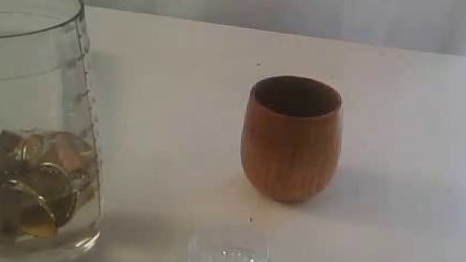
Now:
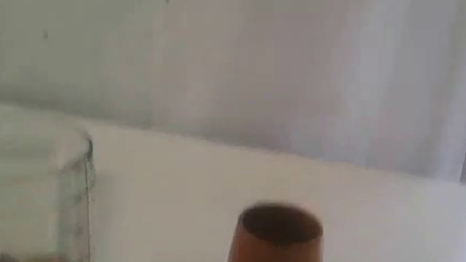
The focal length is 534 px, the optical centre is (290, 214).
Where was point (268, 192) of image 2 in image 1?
[281, 73]
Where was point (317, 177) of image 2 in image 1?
[333, 58]
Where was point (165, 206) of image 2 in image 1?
[173, 86]
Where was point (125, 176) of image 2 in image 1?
[129, 56]
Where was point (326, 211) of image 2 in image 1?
[342, 91]
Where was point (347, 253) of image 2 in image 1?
[364, 133]
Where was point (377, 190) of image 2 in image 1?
[397, 71]
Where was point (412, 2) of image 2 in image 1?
out of view
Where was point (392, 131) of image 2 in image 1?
[414, 6]
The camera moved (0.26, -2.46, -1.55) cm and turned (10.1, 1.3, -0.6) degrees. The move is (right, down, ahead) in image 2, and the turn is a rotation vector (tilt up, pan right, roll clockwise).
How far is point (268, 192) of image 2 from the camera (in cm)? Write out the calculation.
In image 1: (281, 73)
Lens distortion: small
Corrected for the turn = (281, 73) rotated by (-10.1, -1.3, 0.6) degrees = (270, 170)
Disparity in y = 170 - 192 = -22 px
Pixels from centre = 170 - 214 = -44 px
Depth = (focal length · move down - pixels from centre · move ahead) / disparity = (534 · (-2.46) - (-44) · (-1.55)) / (-22) = (-1313.64 - 68.2) / (-22) = -1381.84 / (-22) = 62.8 cm
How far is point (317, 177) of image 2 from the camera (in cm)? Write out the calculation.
In image 1: (333, 58)
Lens distortion: small
Corrected for the turn = (333, 58) rotated by (-10.1, -1.3, 0.6) degrees = (321, 157)
Disparity in y = 157 - 177 = -20 px
Pixels from centre = 157 - 214 = -57 px
Depth = (focal length · move down - pixels from centre · move ahead) / disparity = (534 · (-2.46) - (-57) · (-1.55)) / (-20) = (-1313.64 - 88.35) / (-20) = -1401.99 / (-20) = 70.1 cm
